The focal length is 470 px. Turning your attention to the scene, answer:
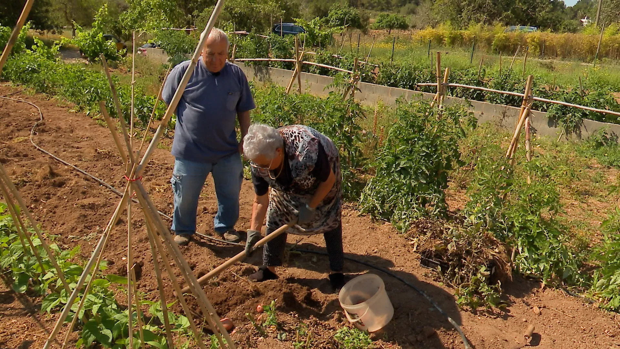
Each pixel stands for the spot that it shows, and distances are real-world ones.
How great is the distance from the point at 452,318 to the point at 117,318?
7.07ft

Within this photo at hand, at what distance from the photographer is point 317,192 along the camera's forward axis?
116 inches

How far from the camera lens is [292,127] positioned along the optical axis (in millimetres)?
2934

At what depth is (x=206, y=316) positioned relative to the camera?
2197 millimetres

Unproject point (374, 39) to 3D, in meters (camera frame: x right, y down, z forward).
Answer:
(1.48, -3.10, 10.82)

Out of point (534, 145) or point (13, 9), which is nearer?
point (534, 145)

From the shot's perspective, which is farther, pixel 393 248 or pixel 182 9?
pixel 182 9

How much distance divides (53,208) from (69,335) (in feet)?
8.14

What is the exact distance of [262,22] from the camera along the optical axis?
61.9ft

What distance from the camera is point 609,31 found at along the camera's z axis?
19422 millimetres

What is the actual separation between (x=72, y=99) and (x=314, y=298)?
726 cm

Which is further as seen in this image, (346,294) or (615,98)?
(615,98)

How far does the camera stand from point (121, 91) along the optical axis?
800 cm

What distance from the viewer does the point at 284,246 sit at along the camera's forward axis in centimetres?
346

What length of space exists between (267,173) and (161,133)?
1.13 m

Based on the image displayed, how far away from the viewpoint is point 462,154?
648 cm

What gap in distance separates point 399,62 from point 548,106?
4.25 meters

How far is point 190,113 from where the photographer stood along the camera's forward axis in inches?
135

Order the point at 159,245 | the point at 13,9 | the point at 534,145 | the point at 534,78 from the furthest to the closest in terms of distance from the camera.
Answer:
the point at 13,9 > the point at 534,78 > the point at 534,145 > the point at 159,245

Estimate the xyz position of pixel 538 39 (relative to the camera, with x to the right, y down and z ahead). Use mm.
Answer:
(9685, -5721, 19906)

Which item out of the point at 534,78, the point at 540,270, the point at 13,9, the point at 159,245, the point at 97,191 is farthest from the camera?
the point at 13,9

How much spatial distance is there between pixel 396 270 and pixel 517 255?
0.97 metres

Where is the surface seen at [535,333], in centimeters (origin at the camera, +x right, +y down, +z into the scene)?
(153, 108, 319)
